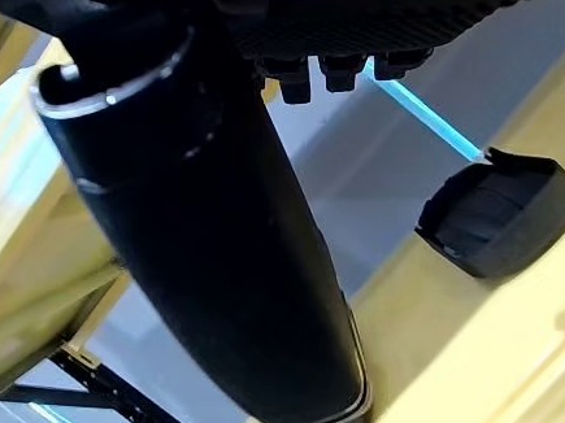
How far into the scene is pixel (250, 401), counting from the camera? Reply in plain English.
Somewhere near 91 mm.
What distance separates pixel (557, 199) from the camera? Reply in plain English.
Estimated at 312 mm.
So how far away from us is pixel (548, 226) in this picture? Reply in plain English.
Depth: 310 mm.
Tell me if pixel (12, 214) is beyond 700 mm from the camera.
Nope
what is distance of pixel (265, 389) to the camera
Reply in plain English.
That's 87 mm.
How far away from the viewer does pixel (464, 288) sit? Reply in plain English.
Depth: 391 mm.
Can you tell how far pixel (351, 363) is from the camera? Reply in plain English.
I'd say 95 mm.
